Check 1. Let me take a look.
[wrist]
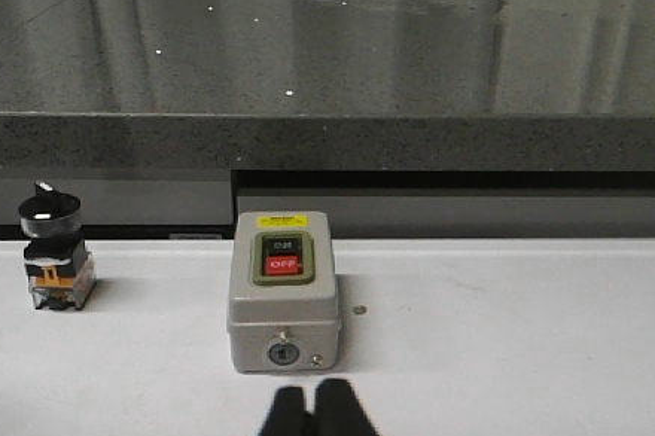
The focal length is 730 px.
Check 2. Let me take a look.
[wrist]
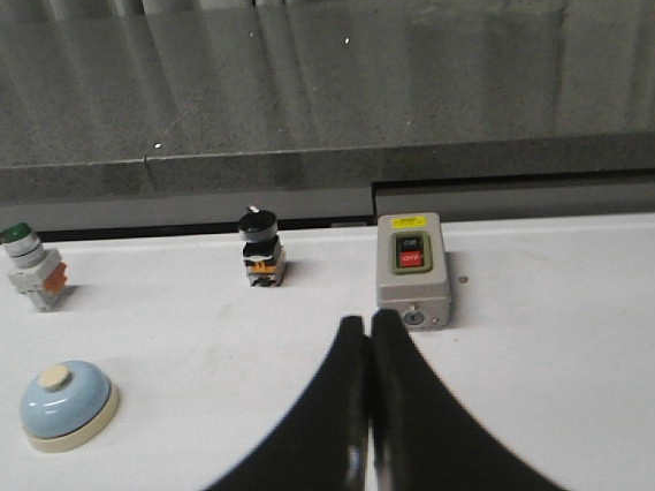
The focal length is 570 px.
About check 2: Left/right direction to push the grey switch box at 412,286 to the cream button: left.
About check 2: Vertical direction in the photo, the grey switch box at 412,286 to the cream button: down.
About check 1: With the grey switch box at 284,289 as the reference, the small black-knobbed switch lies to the left in the picture.
